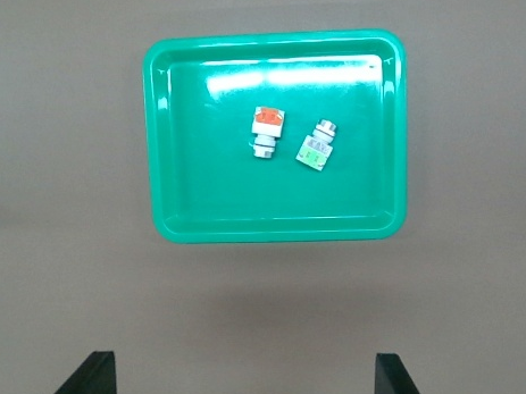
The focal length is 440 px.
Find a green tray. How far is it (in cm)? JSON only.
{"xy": [217, 194], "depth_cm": 60.1}
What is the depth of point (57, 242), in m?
0.620
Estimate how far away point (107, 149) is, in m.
0.599
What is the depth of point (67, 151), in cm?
60.3
